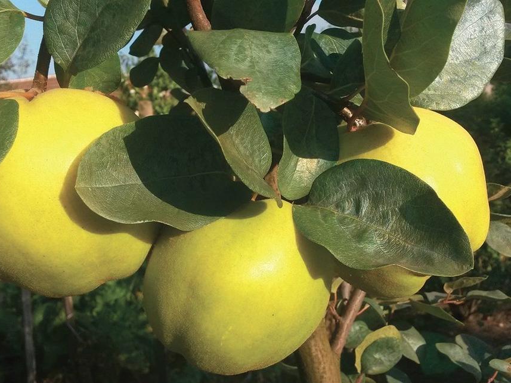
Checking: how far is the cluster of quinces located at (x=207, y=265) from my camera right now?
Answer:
about 431 millimeters
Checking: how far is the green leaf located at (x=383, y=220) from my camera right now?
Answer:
about 411 millimeters
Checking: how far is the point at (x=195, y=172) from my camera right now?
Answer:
about 425 millimeters
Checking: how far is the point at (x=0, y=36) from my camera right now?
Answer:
about 457 millimeters
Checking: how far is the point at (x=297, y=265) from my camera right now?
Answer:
about 433 millimeters
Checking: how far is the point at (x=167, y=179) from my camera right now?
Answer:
about 420 millimeters
